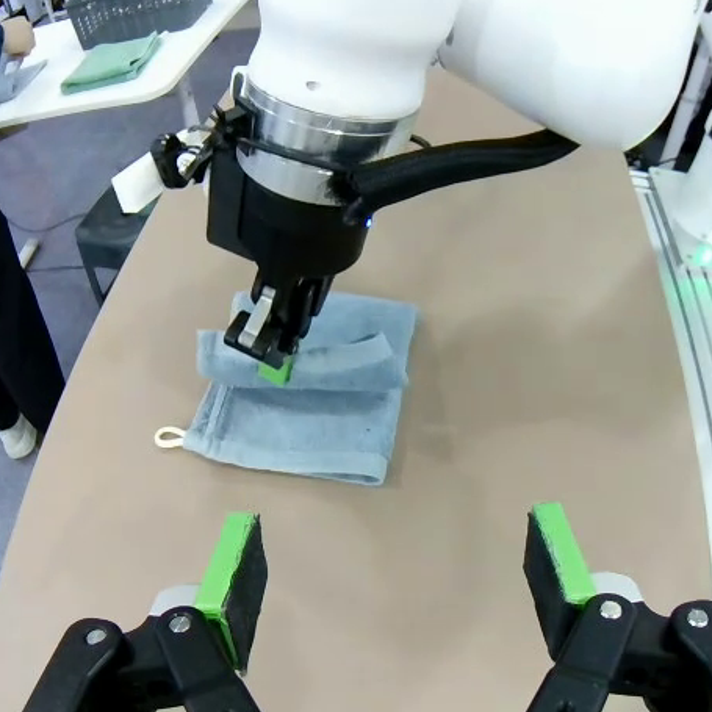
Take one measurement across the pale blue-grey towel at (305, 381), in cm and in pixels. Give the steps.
Actual size: about 17.2 cm
Opposite edges: (198, 366), (401, 395)
Size in the image = sqrt((401 - 198)^2 + (395 - 366)^2) = 205 px
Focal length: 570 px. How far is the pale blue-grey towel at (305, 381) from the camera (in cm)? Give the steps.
Depth = focal length * actual size / size in the image = 570 * 17.2 / 205 = 47.8 cm
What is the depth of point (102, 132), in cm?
236.6
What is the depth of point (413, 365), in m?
0.51
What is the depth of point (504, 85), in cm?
23.1
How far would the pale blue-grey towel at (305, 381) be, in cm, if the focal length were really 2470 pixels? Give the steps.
Depth = focal length * actual size / size in the image = 2470 * 17.2 / 205 = 207.2 cm
